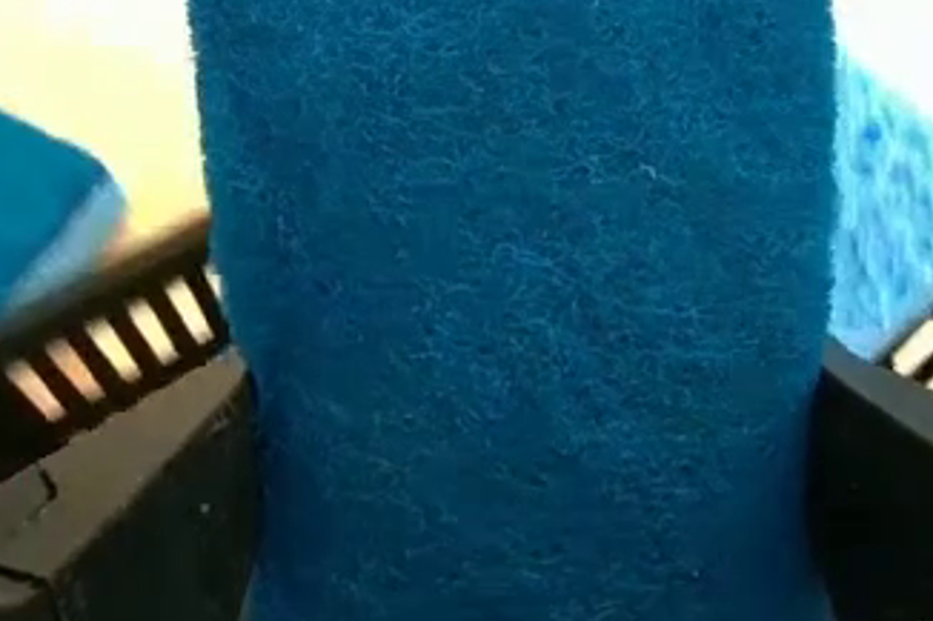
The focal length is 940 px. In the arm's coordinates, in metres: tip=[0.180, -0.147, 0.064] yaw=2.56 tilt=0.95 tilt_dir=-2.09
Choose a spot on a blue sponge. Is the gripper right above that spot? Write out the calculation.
Blue sponge: pixel (516, 213)
Going straight down, the gripper lands at: (541, 396)
Offset right in the image: about -0.002 m
Offset up in the image: about 0.003 m
Image right, in the arm's axes = (cos(yaw), sin(yaw)) = (cos(2.56), sin(2.56)) = (-0.836, 0.549)
Image up, in the arm's axes = (-sin(yaw), cos(yaw)) = (-0.549, -0.836)
Move = offset right * image right + offset up * image up = -0.002 * (-0.836, 0.549) + 0.003 * (-0.549, -0.836) = (0.000, -0.004) m
Target = tip + move = (0.180, -0.147) + (0.000, -0.004) = (0.180, -0.151) m
Distance to move = sqrt(0.000^2 + (-0.004)^2) = 0.004 m
Lined up (within 0.02 m)? 0.004 < 0.02, so yes
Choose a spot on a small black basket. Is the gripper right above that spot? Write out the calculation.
Small black basket: pixel (1, 413)
Going straight down, the gripper lands at: (541, 396)
Offset right in the image: about -0.090 m
Offset up in the image: about 0.016 m
Image right, in the arm's axes = (cos(yaw), sin(yaw)) = (cos(2.56), sin(2.56)) = (-0.836, 0.549)
Image up, in the arm's axes = (-sin(yaw), cos(yaw)) = (-0.549, -0.836)
Move = offset right * image right + offset up * image up = -0.090 * (-0.836, 0.549) + 0.016 * (-0.549, -0.836) = (0.066, -0.063) m
Target = tip + move = (0.180, -0.147) + (0.066, -0.063) = (0.246, -0.210) m
Distance to move = sqrt(0.066^2 + (-0.063)^2) = 0.091 m
Lined up (within 0.02 m)? 0.091 >= 0.02, so no
